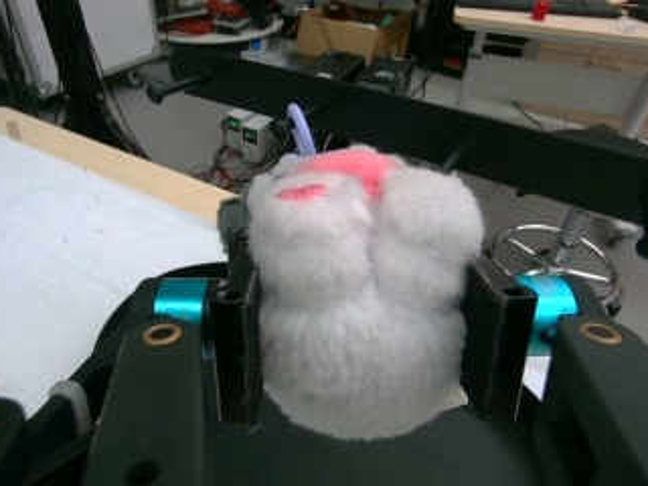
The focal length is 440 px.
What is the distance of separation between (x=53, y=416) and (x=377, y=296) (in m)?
0.06

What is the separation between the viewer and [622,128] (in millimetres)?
1579

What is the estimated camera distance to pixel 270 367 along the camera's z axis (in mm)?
85

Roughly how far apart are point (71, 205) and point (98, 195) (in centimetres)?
2.7

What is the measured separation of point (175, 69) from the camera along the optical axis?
22.9 centimetres

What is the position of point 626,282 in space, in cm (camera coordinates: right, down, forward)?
(90.9, 11.9, 135.4)

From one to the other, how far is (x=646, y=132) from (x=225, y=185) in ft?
6.32

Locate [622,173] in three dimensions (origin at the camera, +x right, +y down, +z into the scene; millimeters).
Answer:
(105, -25, 159)

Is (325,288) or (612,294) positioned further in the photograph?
(612,294)

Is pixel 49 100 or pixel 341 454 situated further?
pixel 49 100

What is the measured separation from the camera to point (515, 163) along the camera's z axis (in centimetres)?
17.4

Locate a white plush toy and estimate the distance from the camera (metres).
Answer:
(363, 294), 0.083 metres

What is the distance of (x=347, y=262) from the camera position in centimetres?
8.0

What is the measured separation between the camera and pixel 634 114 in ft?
5.00

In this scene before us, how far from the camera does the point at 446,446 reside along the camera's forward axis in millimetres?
271

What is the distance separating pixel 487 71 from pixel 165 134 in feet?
4.39

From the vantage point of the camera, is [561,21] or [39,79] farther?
[39,79]

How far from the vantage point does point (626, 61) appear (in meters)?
1.72
